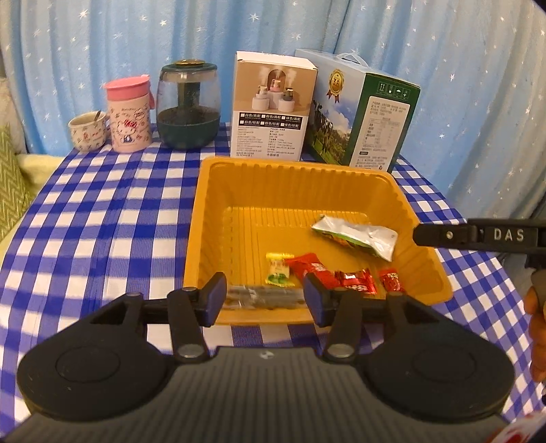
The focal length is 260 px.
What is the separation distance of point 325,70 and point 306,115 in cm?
9.4

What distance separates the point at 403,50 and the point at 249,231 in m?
0.675

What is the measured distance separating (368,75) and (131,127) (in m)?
0.412

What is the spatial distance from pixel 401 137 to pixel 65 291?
54.6 centimetres

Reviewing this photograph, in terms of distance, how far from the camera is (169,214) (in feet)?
1.055

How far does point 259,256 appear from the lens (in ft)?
0.966

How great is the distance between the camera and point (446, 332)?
0.059 m

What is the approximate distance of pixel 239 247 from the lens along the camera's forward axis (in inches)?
11.75

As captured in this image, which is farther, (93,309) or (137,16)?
(137,16)

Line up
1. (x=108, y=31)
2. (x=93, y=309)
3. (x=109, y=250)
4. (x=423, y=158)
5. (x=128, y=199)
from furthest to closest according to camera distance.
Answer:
(x=423, y=158)
(x=108, y=31)
(x=128, y=199)
(x=109, y=250)
(x=93, y=309)

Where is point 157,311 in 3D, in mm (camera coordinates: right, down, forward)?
(-43, 34, 85)

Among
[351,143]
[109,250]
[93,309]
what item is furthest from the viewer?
[351,143]

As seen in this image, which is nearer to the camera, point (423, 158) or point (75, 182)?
point (75, 182)

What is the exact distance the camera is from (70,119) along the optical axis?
68.0 cm

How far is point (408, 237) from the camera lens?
0.953ft

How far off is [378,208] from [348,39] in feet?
1.598

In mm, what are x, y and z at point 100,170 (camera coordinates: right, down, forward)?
(-306, -90, 371)

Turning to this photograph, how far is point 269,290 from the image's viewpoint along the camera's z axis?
0.224 m

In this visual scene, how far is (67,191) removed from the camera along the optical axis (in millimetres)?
318

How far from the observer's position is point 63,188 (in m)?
0.320

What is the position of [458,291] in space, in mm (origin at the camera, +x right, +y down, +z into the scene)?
(274, 105, 293)

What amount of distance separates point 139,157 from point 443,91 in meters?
0.846
